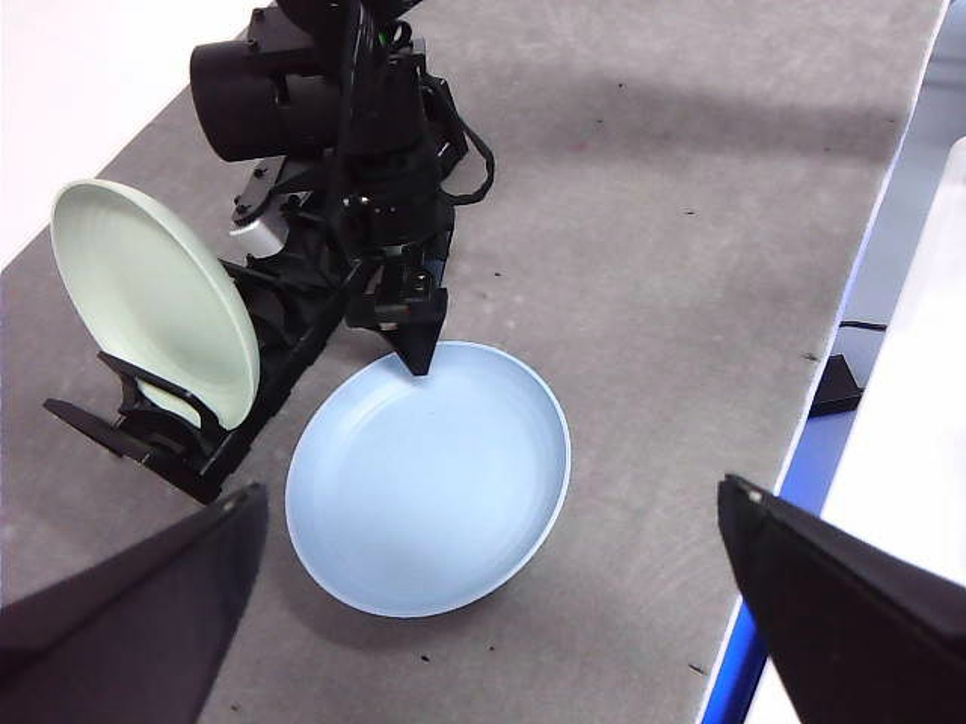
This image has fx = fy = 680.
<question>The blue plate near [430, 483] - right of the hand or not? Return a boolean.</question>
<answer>False</answer>
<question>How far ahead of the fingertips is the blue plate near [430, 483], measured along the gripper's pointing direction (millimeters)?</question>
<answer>~306 millimetres.</answer>
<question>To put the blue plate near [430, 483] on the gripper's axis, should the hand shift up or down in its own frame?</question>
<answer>Down.</answer>
